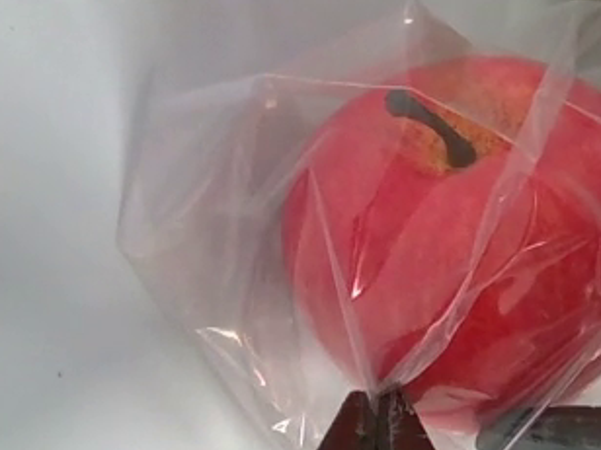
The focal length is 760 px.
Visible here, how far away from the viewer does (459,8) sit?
20.6 centimetres

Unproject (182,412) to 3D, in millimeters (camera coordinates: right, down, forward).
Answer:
(-25, 39, 160)

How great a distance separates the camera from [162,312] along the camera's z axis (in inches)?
6.17

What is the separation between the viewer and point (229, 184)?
163mm

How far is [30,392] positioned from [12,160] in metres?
0.041

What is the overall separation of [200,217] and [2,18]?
0.049 m

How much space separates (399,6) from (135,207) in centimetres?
8.5

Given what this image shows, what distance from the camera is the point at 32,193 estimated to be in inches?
5.47

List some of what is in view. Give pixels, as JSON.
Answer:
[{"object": "red apple", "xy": [477, 258]}]

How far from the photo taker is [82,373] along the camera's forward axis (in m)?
0.146

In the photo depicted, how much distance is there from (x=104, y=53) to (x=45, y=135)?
0.061ft

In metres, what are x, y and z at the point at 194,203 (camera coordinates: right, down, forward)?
(-0.021, -0.004, 0.159)

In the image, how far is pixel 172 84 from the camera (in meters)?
0.154

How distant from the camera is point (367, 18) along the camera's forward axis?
18.5 cm

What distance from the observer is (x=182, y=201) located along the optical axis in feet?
0.514
